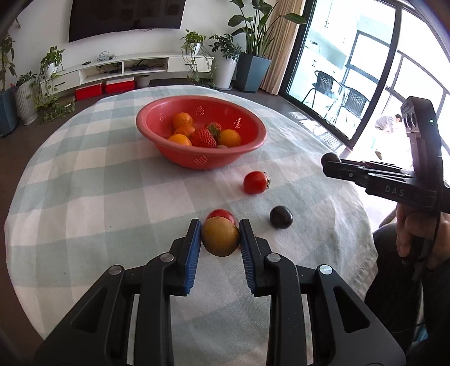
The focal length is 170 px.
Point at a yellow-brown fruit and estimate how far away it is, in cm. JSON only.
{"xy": [220, 238], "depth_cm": 10.4}
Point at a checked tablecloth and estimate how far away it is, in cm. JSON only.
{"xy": [112, 197], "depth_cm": 19.4}
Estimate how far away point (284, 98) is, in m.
2.560
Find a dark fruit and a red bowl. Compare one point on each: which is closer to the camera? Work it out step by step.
Dark fruit: pixel (281, 217), depth ~ 20.0 cm
Red bowl: pixel (202, 162), depth ~ 22.7 cm
Comparison: 20.0 < 22.7
Closer to the camera: dark fruit
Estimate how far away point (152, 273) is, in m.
0.063
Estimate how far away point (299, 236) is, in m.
0.206
